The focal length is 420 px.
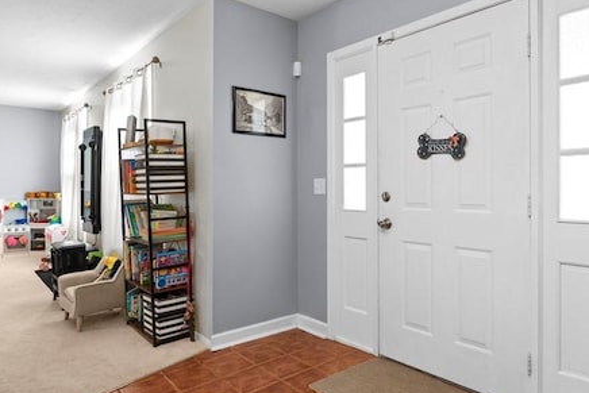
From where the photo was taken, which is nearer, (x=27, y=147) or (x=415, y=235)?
(x=415, y=235)

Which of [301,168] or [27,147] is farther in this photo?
[27,147]

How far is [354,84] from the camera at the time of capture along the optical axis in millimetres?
3147

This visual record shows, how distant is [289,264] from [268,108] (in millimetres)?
1311

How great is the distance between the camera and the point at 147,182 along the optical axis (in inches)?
125

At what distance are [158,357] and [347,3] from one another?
2.94m

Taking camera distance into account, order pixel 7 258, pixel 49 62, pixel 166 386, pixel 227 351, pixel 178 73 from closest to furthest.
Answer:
pixel 166 386 → pixel 227 351 → pixel 178 73 → pixel 49 62 → pixel 7 258

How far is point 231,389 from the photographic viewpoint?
252 cm

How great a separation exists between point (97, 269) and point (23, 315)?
2.47 ft

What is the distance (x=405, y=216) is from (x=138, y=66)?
11.0 ft

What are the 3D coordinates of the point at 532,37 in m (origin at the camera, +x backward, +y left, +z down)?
(-2.17, -1.21, -0.81)

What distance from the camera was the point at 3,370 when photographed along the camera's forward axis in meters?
2.77

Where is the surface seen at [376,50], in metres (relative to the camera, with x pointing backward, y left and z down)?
(-2.96, -0.57, -1.01)

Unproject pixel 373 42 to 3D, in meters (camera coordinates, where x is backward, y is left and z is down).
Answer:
(-2.98, -0.55, -1.08)

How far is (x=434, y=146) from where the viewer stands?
8.51 ft

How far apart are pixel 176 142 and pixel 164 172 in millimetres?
294

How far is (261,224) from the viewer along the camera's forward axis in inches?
135

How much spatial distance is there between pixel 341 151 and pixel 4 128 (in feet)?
22.8

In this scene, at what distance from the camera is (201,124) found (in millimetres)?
3313

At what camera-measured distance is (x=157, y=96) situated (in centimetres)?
406

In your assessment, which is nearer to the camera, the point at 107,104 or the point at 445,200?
the point at 445,200

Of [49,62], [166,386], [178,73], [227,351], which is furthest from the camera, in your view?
[49,62]

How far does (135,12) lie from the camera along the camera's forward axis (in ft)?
11.8
